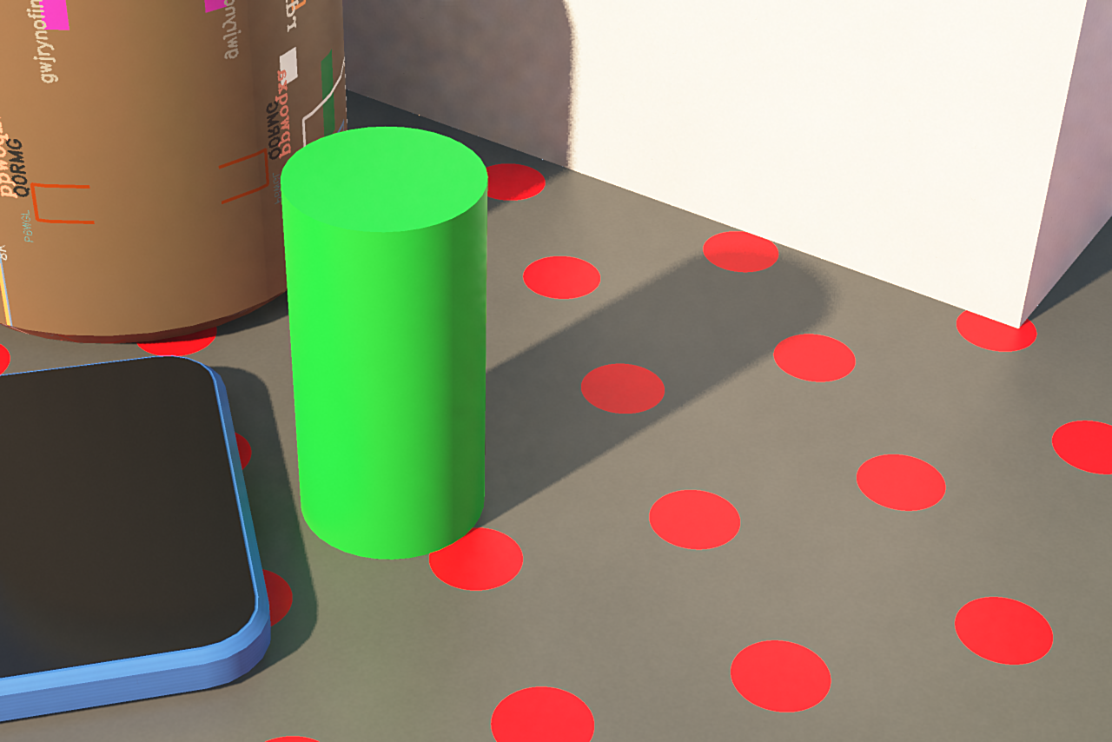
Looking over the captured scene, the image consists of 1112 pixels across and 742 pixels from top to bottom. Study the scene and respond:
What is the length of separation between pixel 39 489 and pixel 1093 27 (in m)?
0.195

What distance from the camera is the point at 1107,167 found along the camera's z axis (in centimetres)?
38.6

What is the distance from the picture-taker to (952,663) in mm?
297

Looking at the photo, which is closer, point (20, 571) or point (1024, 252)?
point (20, 571)

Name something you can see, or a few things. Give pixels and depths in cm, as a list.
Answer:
- cylinder [387,337]: 28.7 cm

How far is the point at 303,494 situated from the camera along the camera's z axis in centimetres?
31.6

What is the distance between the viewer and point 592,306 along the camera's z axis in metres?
0.372

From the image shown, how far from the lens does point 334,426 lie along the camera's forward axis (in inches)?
11.77

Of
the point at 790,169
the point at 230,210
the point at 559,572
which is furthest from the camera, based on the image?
the point at 790,169

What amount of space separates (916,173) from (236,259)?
127 mm

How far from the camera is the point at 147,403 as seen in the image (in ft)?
1.083

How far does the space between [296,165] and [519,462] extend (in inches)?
2.80

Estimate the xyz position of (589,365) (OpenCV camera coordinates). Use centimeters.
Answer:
(0.6, -0.1, 35.7)

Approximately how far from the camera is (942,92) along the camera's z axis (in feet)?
1.163

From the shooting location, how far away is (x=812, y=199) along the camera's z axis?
38.2 cm

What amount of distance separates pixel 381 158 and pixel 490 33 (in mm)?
122

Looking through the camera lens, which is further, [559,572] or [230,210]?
[230,210]

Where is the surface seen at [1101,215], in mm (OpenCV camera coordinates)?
(111, -32, 397)
